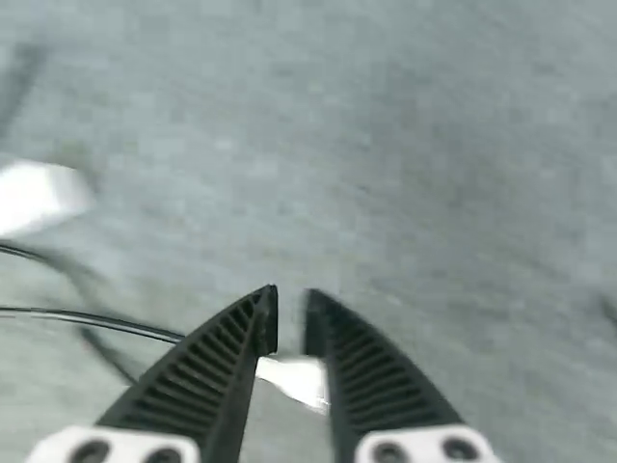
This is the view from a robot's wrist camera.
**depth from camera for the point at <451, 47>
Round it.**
I'd say 22 centimeters.

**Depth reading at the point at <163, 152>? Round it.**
23 centimeters from the camera.

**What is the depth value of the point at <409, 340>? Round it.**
It's roughly 22 centimeters from the lens.

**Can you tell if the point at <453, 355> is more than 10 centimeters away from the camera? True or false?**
true

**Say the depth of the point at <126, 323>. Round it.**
About 23 centimeters from the camera.

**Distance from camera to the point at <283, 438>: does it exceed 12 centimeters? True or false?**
true

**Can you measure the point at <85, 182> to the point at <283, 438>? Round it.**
That's roughly 17 centimeters.

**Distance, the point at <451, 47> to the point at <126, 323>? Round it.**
approx 22 centimeters

